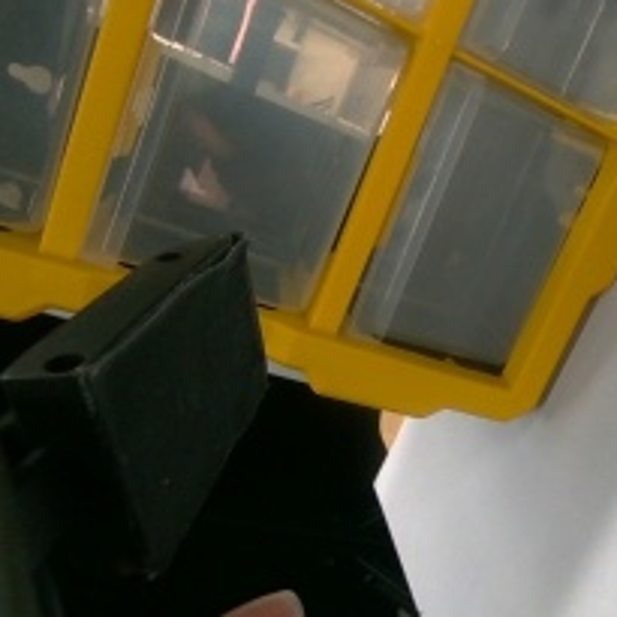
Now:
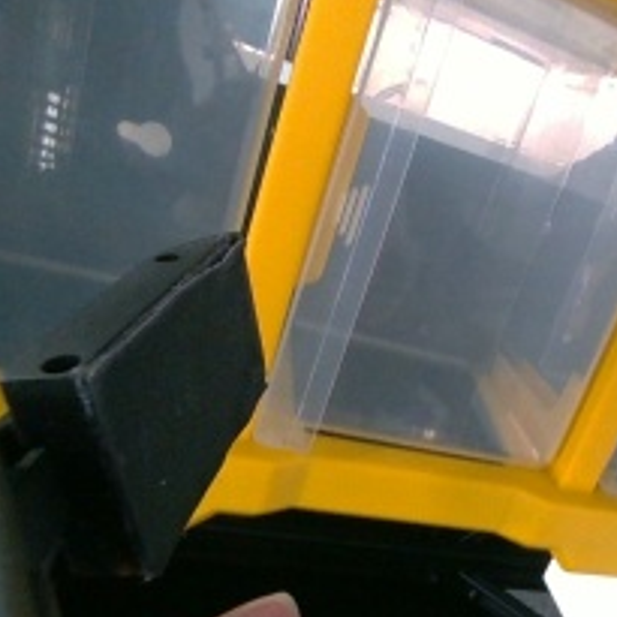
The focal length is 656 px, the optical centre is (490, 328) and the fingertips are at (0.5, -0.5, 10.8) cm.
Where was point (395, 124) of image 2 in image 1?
[175, 51]
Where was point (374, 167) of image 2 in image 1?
[160, 77]
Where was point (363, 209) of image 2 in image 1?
[151, 103]
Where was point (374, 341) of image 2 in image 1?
[156, 223]
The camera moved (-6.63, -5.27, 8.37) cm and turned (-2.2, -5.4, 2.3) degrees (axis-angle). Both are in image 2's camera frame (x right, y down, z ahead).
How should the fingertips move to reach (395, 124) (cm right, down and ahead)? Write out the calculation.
Same point in image 1: (175, 51)
Lens distortion: small
Corrected for the turn = (175, 51) rotated by (2.2, 5.4, -2.3) degrees = (233, 44)
Shift in x = 233 - 395 = -162 px
Pixels from centre = 233 - 490 = -257 px
Depth = (focal length * move right - pixels from centre * move ahead) / shift = (656 * (-6.63) - (-257) * 8.37) / (-162) = (-4349.28 - (-2151.09)) / (-162) = -2198.19 / (-162) = 13.6 cm
Right of the camera = (x - centre x) * depth / focal length = (395 - 490) * 13.6 / 656 = -2.0 cm
Down from the camera = (y - centre y) * depth / focal length = (124 - 328) * 13.6 / 656 = -4.2 cm
Offset = (right, down, depth) - fingertips = (-2.0, -4.2, 13.6) - (0.5, -0.5, 10.8) = (-2.5, -3.7, 2.8) cm
If I closed now, would that point be between the fingertips? no
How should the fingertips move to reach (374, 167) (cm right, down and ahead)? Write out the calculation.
Same point in image 1: (160, 77)
Lens distortion: small
Corrected for the turn = (160, 77) rotated by (2.2, 5.4, -2.3) degrees = (220, 71)
Shift in x = 220 - 374 = -154 px
Pixels from centre = 220 - 490 = -270 px
Depth = (focal length * move right - pixels from centre * move ahead) / shift = (656 * (-6.63) - (-270) * 8.37) / (-154) = (-4349.28 - (-2259.9)) / (-154) = -2089.38 / (-154) = 13.6 cm
Right of the camera = (x - centre x) * depth / focal length = (374 - 490) * 13.6 / 656 = -2.4 cm
Down from the camera = (y - centre y) * depth / focal length = (167 - 328) * 13.6 / 656 = -3.3 cm
Offset = (right, down, depth) - fingertips = (-2.4, -3.3, 13.6) - (0.5, -0.5, 10.8) = (-2.9, -2.8, 2.8) cm
If I closed now, would that point be between the fingertips? no
